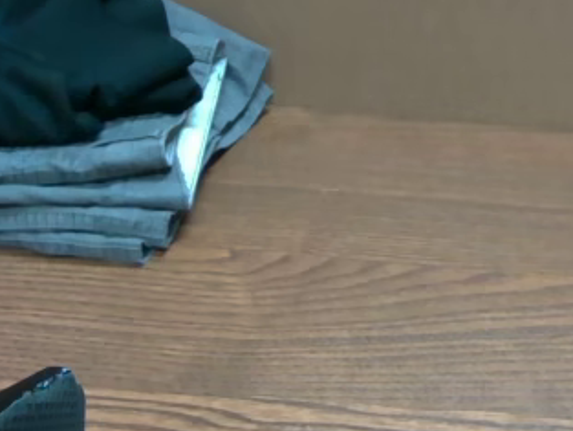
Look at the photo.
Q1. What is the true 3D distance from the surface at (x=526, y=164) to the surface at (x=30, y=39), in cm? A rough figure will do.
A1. 41 centimeters

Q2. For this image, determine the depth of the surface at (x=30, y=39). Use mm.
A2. 444 millimeters

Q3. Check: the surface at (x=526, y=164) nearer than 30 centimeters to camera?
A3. no

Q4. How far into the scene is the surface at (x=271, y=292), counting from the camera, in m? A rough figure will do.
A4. 0.37 meters

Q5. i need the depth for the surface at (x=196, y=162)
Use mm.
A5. 442 millimeters

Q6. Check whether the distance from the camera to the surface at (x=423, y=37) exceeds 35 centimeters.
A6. yes

